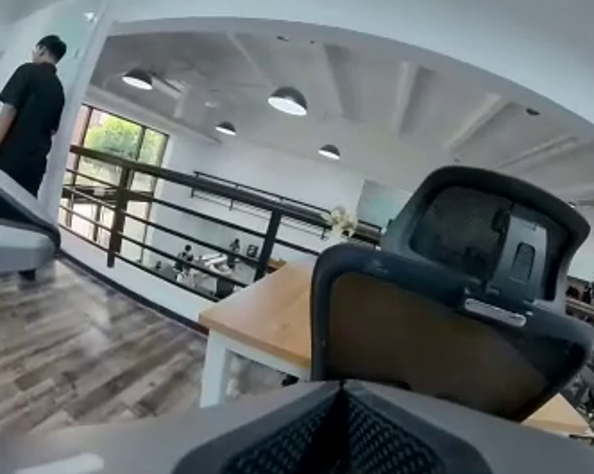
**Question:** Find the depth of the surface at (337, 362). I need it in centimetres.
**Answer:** About 46.5 cm from the camera.

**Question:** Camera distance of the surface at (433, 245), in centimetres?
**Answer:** Close to 37.2 cm.

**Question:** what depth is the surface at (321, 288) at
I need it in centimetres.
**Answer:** Estimated at 41.9 cm.

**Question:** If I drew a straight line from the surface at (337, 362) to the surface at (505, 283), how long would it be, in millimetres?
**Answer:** About 322 mm, straight-line.

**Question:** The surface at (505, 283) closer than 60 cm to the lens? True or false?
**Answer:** True.

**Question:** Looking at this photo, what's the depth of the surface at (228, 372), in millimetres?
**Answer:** Looks like 605 mm.

